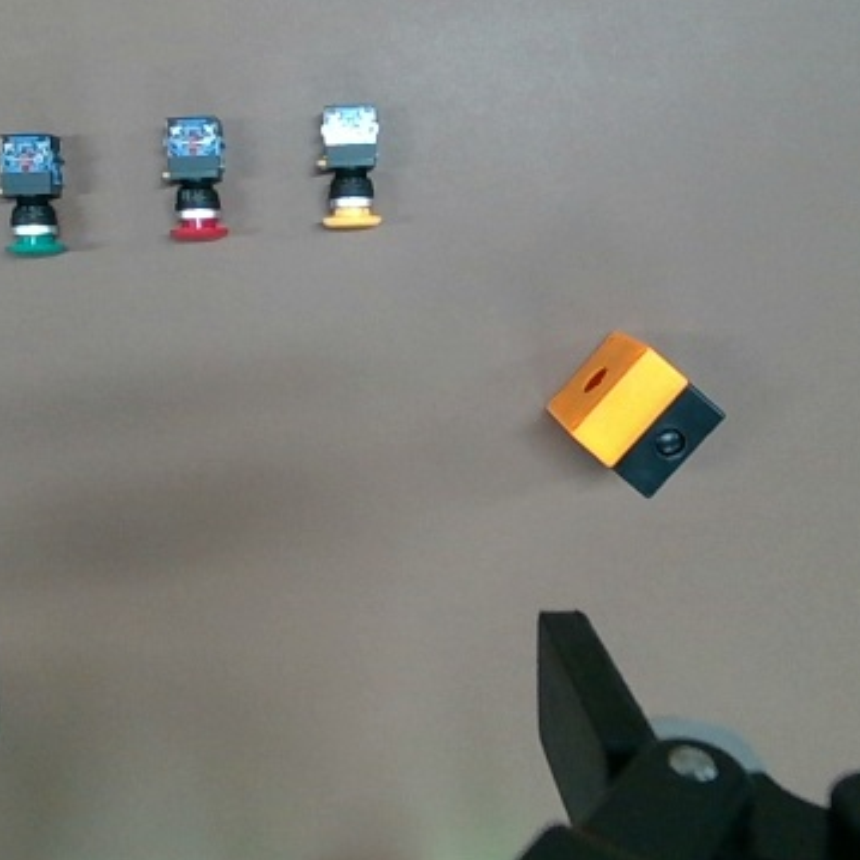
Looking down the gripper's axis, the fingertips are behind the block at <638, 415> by thirty-nine centimetres.
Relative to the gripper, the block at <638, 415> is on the right.
